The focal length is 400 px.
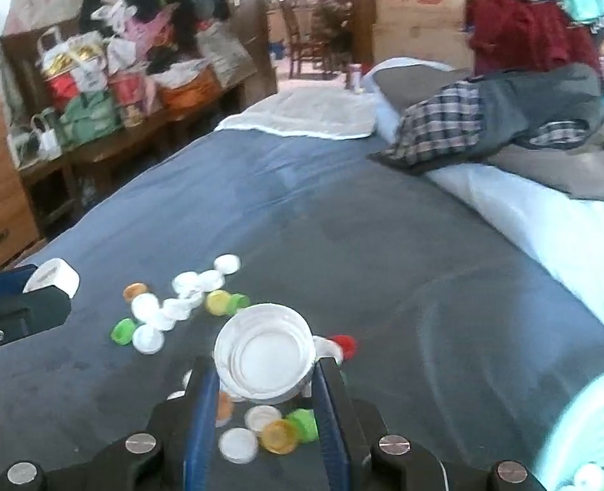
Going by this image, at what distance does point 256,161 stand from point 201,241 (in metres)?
0.301

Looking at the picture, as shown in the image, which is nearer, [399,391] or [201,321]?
[399,391]

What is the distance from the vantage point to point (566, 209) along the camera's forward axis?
22.51 inches

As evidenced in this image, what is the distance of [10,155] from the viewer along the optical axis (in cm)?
93.5

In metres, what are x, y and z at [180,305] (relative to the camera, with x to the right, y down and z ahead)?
(-0.138, 0.069, 0.439)

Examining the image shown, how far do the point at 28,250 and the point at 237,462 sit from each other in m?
1.154

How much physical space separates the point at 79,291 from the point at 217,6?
1960mm

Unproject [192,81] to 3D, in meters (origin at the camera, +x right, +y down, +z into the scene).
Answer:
(-0.462, -0.724, 1.592)

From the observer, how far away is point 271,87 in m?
2.982

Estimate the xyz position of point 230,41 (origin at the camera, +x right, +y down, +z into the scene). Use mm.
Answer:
(-348, -1066, 1859)

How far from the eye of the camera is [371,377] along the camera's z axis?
1.235 ft

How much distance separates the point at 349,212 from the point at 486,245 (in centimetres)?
23.0

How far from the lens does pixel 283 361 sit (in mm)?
129

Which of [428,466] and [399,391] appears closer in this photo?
[428,466]

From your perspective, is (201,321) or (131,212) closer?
(201,321)

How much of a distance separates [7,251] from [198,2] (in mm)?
1531

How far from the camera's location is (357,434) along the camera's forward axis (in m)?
0.080

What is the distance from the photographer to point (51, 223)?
47.75 inches

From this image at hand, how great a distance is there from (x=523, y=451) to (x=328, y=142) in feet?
2.539

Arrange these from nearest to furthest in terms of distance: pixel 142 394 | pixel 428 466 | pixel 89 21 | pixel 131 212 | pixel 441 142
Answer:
1. pixel 428 466
2. pixel 142 394
3. pixel 131 212
4. pixel 441 142
5. pixel 89 21

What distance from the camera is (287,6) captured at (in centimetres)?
383.5

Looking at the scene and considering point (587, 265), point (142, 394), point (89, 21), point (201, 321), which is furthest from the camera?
point (89, 21)

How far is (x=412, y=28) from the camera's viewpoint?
143.7cm
